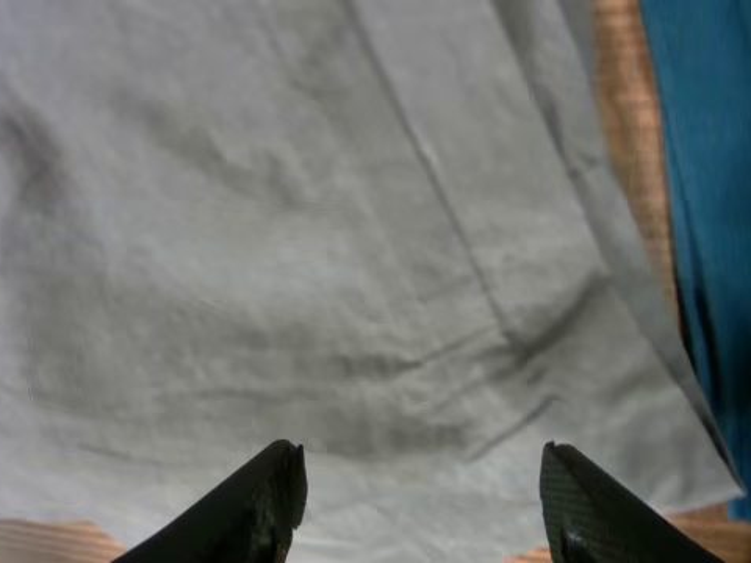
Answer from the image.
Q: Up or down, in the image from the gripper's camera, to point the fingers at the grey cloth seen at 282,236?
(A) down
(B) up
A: (B)
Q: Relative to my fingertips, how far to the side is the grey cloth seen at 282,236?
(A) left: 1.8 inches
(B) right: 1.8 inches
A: (A)
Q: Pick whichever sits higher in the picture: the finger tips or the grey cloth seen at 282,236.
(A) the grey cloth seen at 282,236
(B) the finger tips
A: (A)
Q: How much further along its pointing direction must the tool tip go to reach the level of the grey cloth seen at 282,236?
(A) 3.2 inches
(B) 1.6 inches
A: (A)
